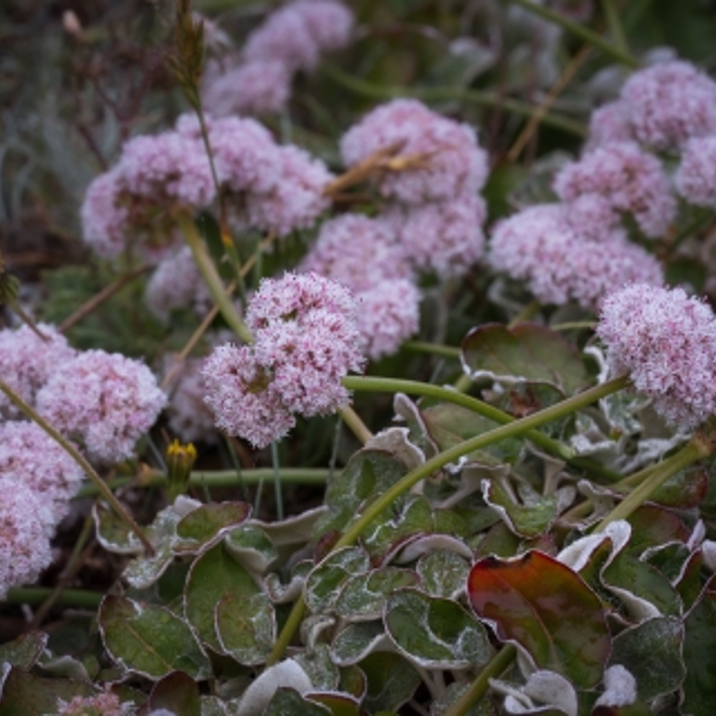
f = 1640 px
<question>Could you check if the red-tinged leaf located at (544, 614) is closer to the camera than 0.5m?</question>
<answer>yes</answer>
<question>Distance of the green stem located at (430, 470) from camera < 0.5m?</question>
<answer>yes</answer>
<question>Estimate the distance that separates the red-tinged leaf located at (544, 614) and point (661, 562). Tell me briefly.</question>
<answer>Around 0.033m, point to point.</answer>
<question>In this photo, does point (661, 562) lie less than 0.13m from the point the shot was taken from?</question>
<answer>no</answer>
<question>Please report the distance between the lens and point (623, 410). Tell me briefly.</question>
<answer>The depth is 0.315m.</answer>
